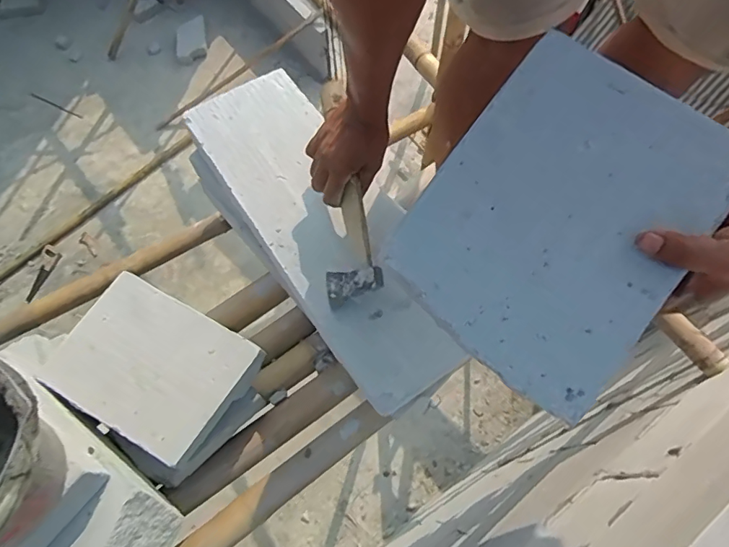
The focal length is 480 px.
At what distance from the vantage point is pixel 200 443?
689mm

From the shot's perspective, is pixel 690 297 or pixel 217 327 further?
pixel 217 327

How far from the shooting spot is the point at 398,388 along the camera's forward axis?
0.619 m

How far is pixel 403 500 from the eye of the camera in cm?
221.4

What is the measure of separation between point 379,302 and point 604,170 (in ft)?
1.151

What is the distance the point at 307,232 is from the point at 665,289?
1.565 feet

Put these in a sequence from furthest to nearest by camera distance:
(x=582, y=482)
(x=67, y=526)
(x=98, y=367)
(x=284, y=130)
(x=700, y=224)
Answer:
1. (x=582, y=482)
2. (x=284, y=130)
3. (x=98, y=367)
4. (x=67, y=526)
5. (x=700, y=224)

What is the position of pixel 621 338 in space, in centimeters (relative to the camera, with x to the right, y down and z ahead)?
(19.1, 4.8, 35.7)

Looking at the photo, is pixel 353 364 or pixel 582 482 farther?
pixel 582 482

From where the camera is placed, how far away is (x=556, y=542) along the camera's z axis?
75.0 cm

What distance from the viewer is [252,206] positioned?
0.725m

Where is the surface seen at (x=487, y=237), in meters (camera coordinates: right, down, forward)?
(0.098, -0.029, 0.381)

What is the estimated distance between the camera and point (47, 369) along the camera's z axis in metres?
0.693

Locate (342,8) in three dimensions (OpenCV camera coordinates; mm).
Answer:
(-19, -225, 407)

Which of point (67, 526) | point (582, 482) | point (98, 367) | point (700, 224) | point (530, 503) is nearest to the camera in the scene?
point (700, 224)

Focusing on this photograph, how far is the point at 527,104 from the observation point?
0.391 m

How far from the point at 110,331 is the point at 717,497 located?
0.812 meters

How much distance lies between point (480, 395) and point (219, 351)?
76.12 inches

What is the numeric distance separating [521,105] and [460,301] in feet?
0.551

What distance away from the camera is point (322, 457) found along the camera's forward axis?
0.793 m

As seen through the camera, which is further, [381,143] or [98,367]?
[98,367]

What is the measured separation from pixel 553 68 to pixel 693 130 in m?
0.119

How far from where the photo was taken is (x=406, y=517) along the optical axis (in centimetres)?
218.0
